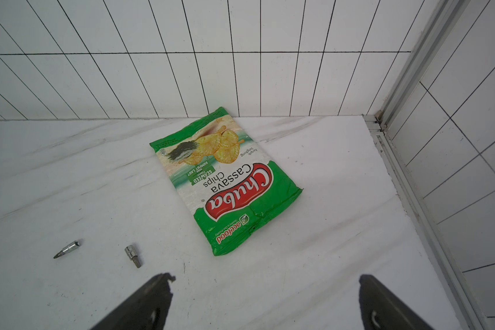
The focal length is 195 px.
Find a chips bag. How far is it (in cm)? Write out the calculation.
Position in the image: (225, 180)
Edge pixels: (184, 201), (266, 152)
Size in pixels = √((266 - 184)² + (201 - 152)²) = 96 px
Real size ≈ 17.6 cm
Distance from the camera = focal length · real size / size in pixels = 195 · 17.6 / 96 = 35.8 cm
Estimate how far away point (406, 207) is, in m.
0.381
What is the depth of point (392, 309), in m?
0.071
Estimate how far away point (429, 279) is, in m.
0.289
